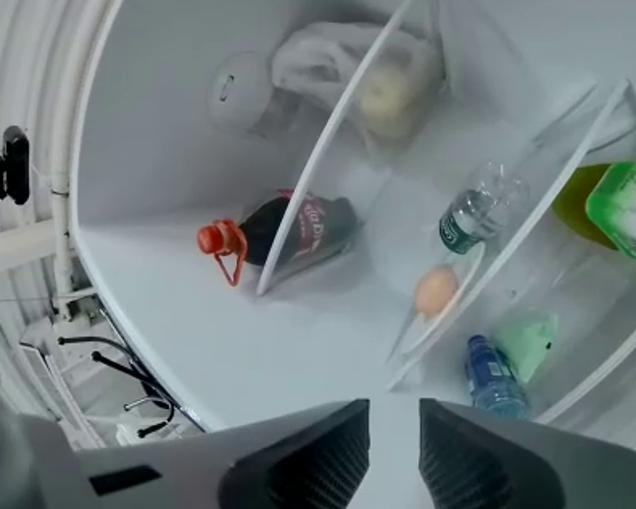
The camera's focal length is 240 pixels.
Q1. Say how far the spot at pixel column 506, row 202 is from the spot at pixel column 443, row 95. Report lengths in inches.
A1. 12.3 inches

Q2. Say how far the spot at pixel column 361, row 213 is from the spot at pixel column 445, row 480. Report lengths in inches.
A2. 19.4 inches

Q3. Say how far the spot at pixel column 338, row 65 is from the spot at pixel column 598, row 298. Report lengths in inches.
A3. 23.8 inches

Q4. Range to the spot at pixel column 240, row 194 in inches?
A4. 19.2 inches

